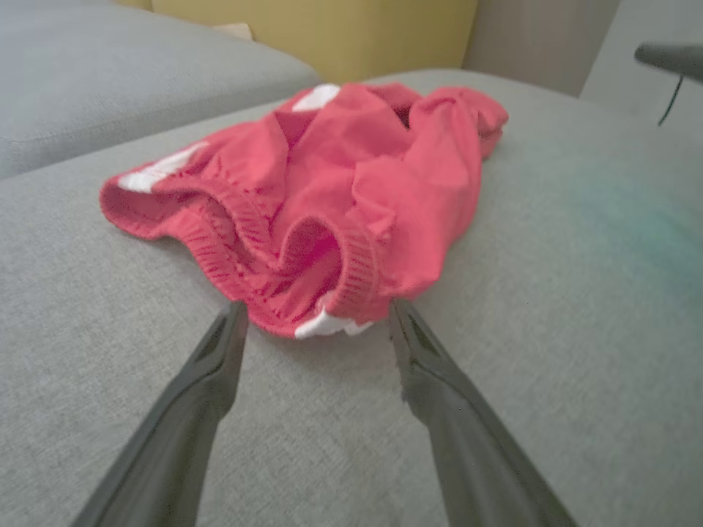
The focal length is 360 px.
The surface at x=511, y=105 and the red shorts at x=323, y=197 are 33.5 cm apart.
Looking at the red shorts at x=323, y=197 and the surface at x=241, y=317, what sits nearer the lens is the surface at x=241, y=317.
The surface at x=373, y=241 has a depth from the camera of 14.1 cm.
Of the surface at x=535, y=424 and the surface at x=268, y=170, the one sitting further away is the surface at x=268, y=170.
